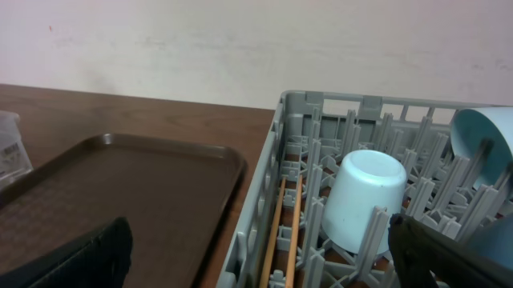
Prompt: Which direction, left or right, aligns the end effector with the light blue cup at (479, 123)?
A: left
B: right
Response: B

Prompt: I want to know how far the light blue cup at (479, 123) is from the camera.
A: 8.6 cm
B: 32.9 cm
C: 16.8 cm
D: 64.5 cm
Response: B

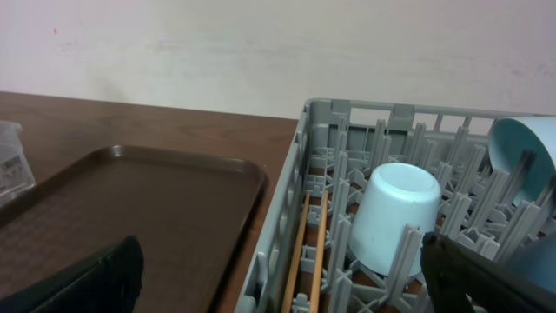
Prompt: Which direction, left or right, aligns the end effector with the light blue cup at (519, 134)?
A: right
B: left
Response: A

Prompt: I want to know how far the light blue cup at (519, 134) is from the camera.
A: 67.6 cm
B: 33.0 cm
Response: B

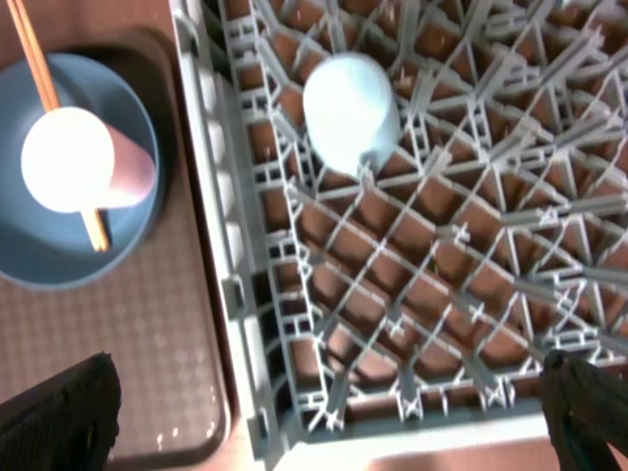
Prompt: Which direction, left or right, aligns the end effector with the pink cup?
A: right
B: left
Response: B

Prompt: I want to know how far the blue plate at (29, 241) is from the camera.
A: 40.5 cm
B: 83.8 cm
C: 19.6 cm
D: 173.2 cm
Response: A

